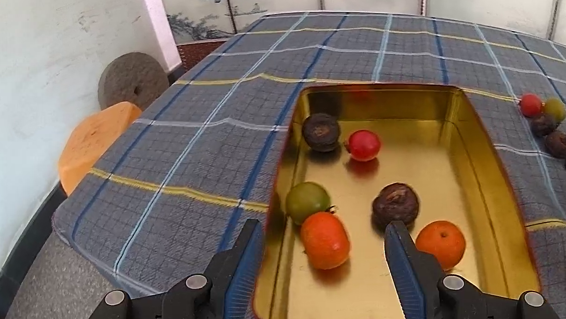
Next: the orange stool @ (97,133) or the green fruit @ (307,198), which is closer to the camera? Reply in plain English.
From the camera's viewpoint, the closer of the orange stool @ (97,133) and the green fruit @ (307,198) is the green fruit.
How wide is the small red tomato @ (362,144) where the fingers would close on it? Reply in plain English.
The real width of the small red tomato @ (362,144) is roughly 3.1 centimetres.
Before I pick it up, is the orange fruit @ (325,241) wider than 1 centimetre? Reply YES or NO.
YES
Tell me: the orange fruit @ (325,241) or the gold tin tray @ (437,148), which is nearer the camera? Reply in plain English.
Comparing the orange fruit @ (325,241) and the gold tin tray @ (437,148), the smaller distance from the camera belongs to the orange fruit.
Length of the straight line joining the small red tomato @ (362,144) and the orange stool @ (97,133)? Reply in plain English.
The distance from the small red tomato @ (362,144) to the orange stool @ (97,133) is 84.0 centimetres.
How far does the small red tomato @ (362,144) lie from the point of view of this shot? Reply in plain English.
As far as I can tell, the small red tomato @ (362,144) is 26.5 centimetres from the camera.
